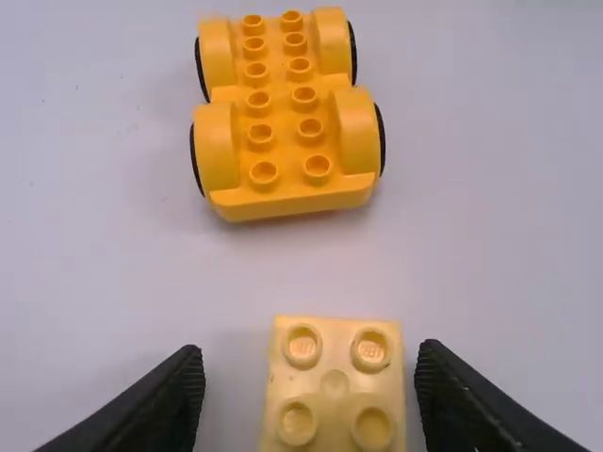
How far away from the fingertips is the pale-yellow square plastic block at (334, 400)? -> ~15mm
